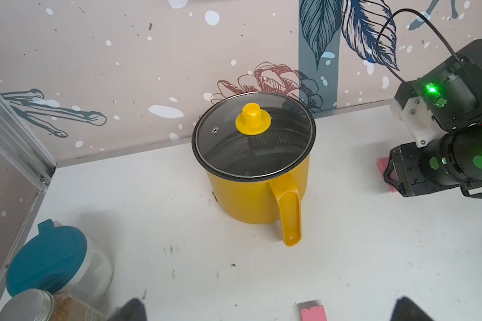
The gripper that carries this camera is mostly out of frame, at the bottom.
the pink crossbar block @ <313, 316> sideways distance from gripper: 54 millimetres right
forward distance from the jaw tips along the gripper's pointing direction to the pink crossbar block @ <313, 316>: 142 millimetres
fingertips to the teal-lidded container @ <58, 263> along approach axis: 166 millimetres
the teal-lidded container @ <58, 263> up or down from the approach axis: down
